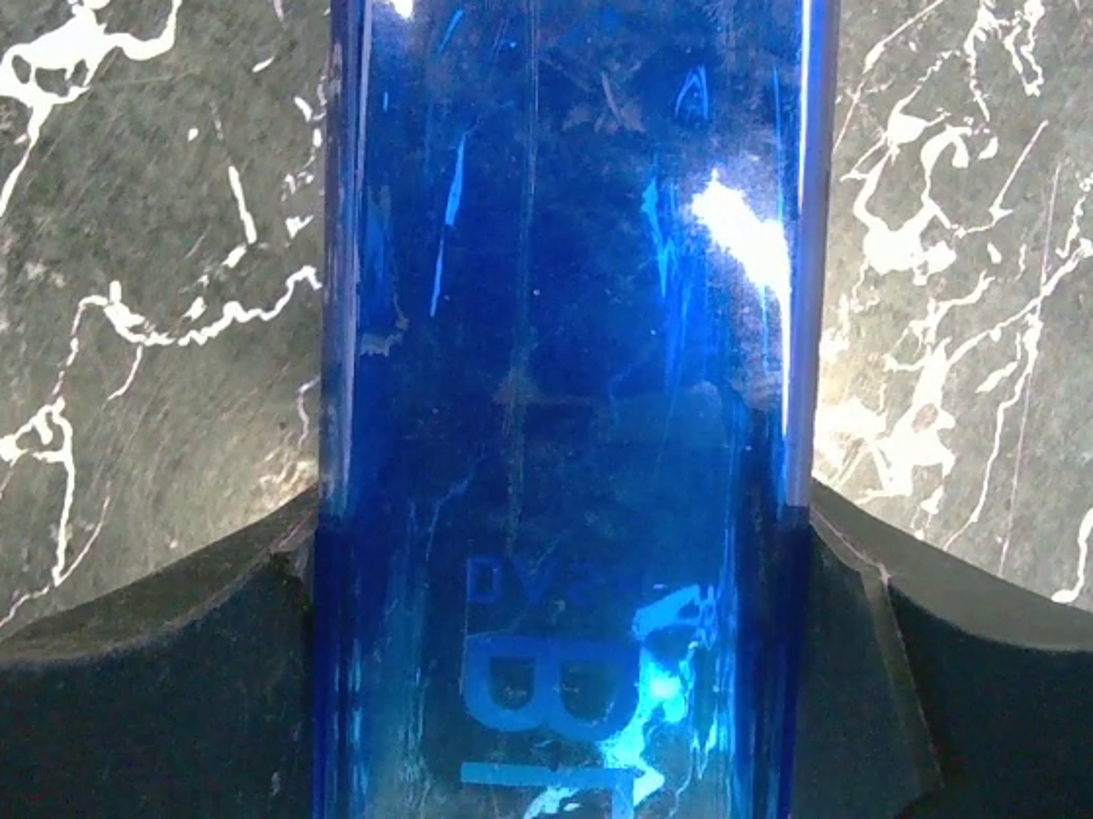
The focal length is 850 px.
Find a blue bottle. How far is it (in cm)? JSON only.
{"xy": [585, 22], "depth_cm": 10.0}
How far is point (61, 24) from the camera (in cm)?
18.1
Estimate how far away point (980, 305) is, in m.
0.219
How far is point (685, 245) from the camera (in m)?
0.101
